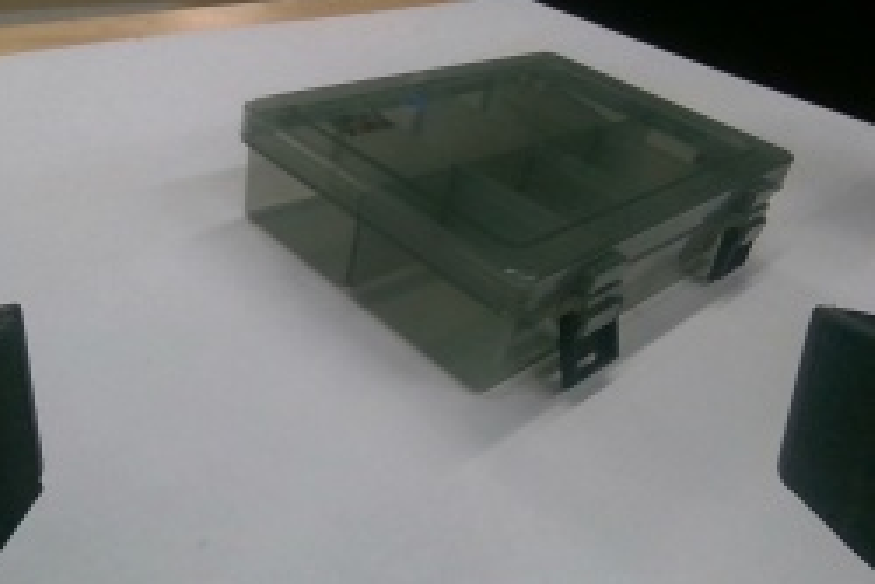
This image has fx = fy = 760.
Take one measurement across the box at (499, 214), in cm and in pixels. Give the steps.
Actual size ≈ 17.4 cm
Opposite edges: (245, 109), (668, 285)
Size in pixels = √((668 − 245)² + (285 − 109)²) = 458 px
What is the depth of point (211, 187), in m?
0.320
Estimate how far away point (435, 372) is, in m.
0.244
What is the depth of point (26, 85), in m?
0.373
